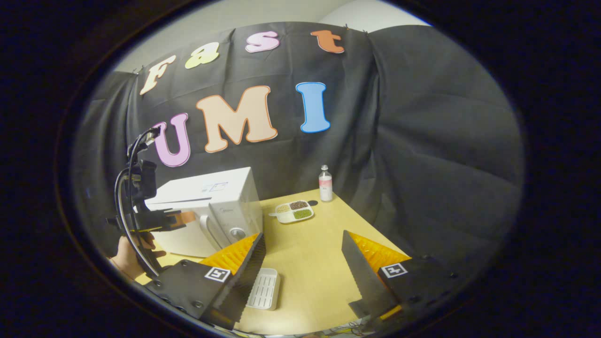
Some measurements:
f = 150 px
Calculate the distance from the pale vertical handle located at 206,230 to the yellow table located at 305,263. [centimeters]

approximately 29.6 cm

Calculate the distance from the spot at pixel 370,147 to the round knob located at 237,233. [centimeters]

approximately 84.5 cm

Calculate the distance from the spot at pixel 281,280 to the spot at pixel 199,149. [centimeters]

approximately 72.7 cm

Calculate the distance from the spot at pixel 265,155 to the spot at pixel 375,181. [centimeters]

approximately 69.1 cm

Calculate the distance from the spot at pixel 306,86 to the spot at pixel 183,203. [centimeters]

approximately 74.4 cm

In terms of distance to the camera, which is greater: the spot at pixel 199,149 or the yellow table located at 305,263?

the spot at pixel 199,149

